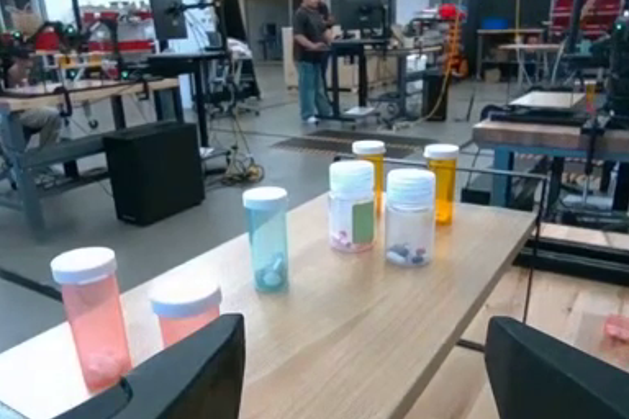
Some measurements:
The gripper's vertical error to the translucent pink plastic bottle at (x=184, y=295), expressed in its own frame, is 0.033 m down.
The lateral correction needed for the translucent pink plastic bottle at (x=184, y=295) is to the left.
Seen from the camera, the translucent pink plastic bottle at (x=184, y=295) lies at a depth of 0.210 m.
